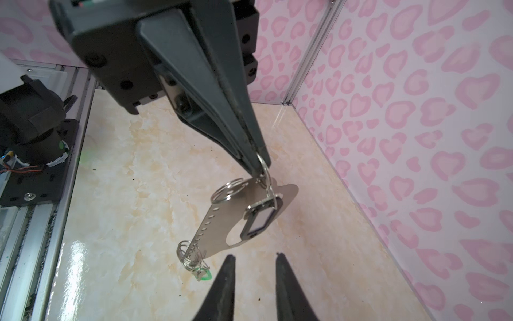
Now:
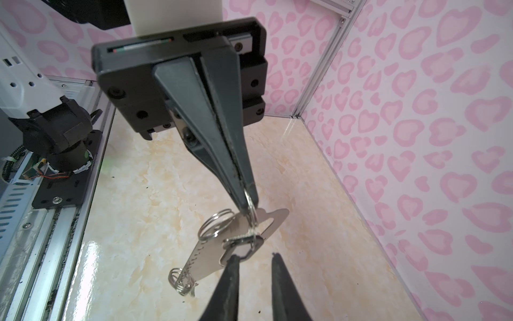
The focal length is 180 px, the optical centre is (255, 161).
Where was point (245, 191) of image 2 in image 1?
[258, 154]
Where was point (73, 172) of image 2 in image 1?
[47, 165]
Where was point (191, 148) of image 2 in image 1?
[186, 118]
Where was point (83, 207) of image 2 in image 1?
[61, 204]
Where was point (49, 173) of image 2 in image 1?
[18, 166]
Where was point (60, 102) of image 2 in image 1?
[21, 82]
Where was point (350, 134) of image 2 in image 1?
[342, 119]
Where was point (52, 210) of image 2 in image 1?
[24, 208]
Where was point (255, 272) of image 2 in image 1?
[253, 260]
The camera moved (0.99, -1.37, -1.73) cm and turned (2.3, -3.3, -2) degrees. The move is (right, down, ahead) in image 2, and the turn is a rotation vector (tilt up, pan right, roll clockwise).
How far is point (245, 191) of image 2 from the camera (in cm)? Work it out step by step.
Same point in image 1: (258, 154)
Lens distortion: small
With the camera's turn undone = (258, 154) rotated by (-2.3, 3.3, 2) degrees = (269, 162)
Parallax in y = 162 - 191 = -29 px
Pixels from centre = 162 - 161 = 1 px
Depth = (focal length · move down - pixels from centre · move ahead) / parallax = (180 · (-1.37) - 1 · (-1.73)) / (-29) = (-246.6 - (-1.73)) / (-29) = -244.87 / (-29) = 8.4 cm
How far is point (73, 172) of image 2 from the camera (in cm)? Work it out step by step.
Same point in image 1: (47, 165)
Lens distortion: small
With the camera's turn undone = (47, 165) rotated by (-2.3, 3.3, 2) degrees = (69, 165)
Parallax in y = 165 - 172 = -7 px, too small to triangulate
Depth by eye ≈ 38.1 cm
